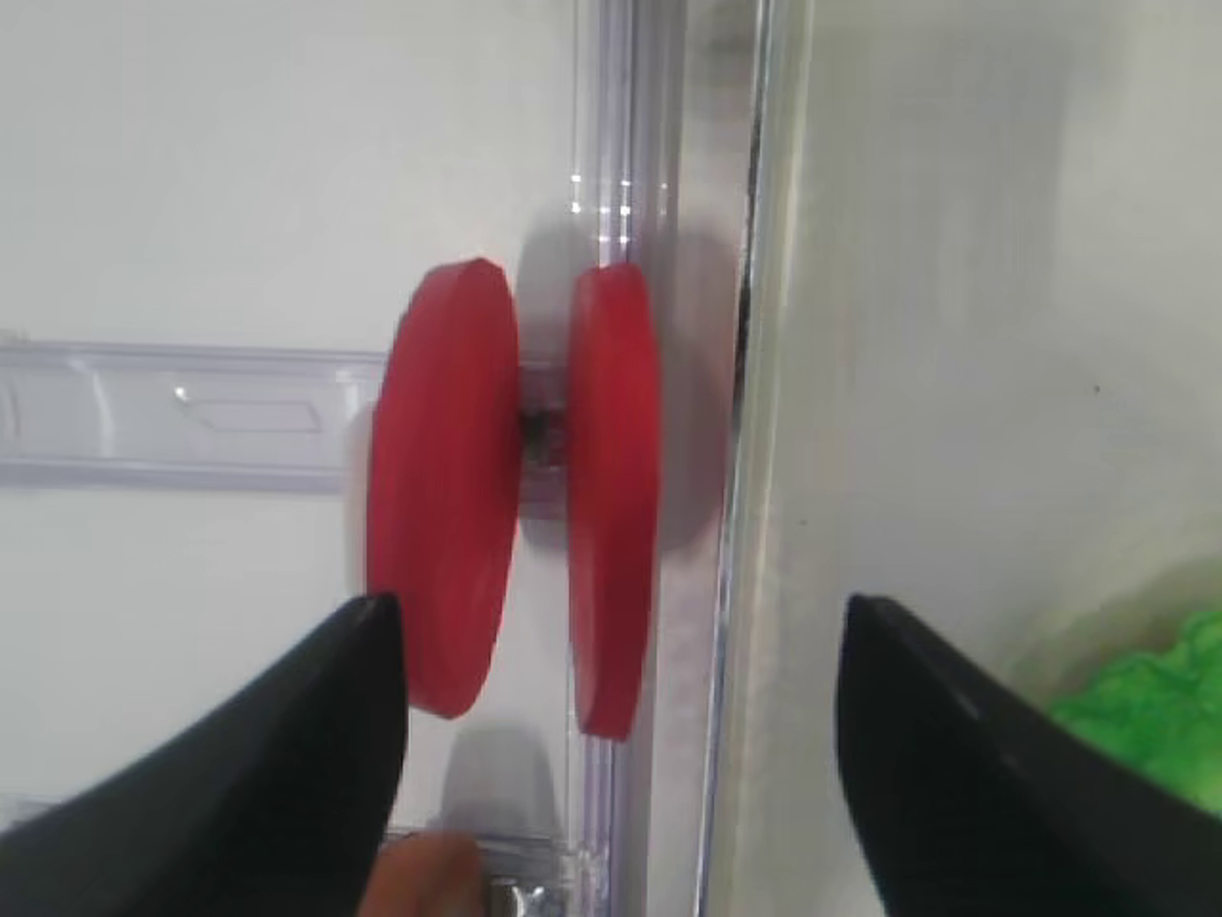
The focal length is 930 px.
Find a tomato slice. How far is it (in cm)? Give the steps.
Pixel: (447, 440)
Endpoints: (428, 708), (459, 264)
Size in pixels = sqrt((459 - 428)**2 + (708 - 264)**2) = 445 px
Physical size ~ 7.2 cm
Depth = focal length * physical size / size in pixels = 930 * 7.2 / 445 = 15.0 cm
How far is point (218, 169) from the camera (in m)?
0.205
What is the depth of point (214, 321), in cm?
21.5
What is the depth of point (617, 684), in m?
0.142
